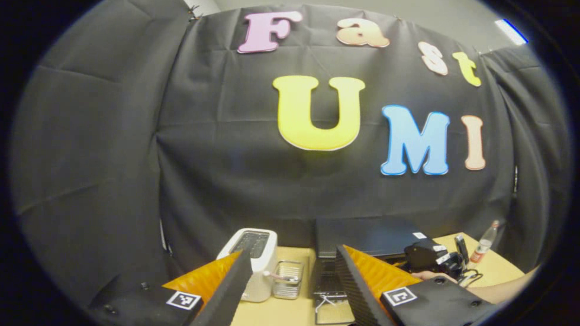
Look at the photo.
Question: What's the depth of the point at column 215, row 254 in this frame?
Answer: About 72.7 cm

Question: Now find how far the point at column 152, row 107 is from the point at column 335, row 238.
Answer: About 79.9 cm

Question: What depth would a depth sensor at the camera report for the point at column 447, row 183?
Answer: About 64.3 cm

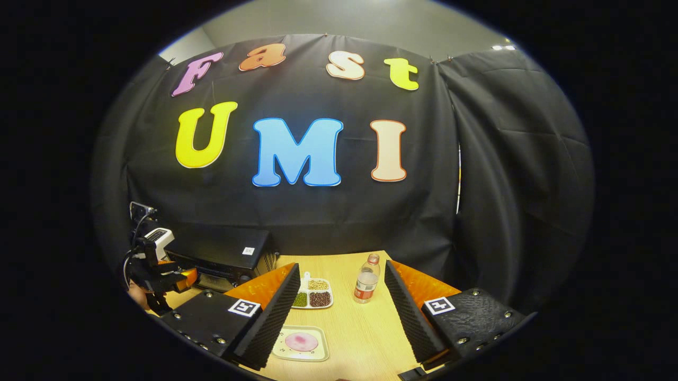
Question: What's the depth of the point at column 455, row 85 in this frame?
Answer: About 57.4 cm

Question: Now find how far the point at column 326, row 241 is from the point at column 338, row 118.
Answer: About 57.3 cm

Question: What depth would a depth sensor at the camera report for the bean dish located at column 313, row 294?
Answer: About 45.4 cm

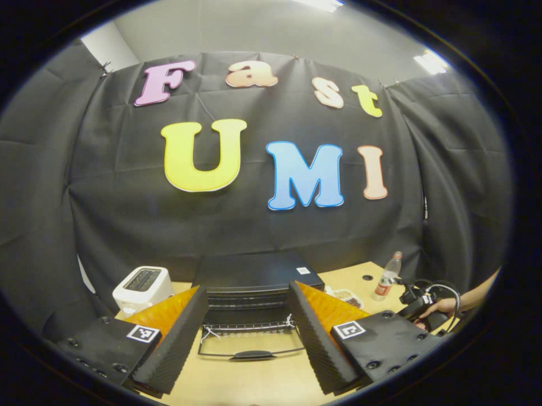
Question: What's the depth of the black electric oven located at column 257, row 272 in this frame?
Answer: About 49.0 cm

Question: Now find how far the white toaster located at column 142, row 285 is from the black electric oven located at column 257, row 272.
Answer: About 35.3 cm

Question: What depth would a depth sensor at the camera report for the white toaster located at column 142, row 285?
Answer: About 37.6 cm

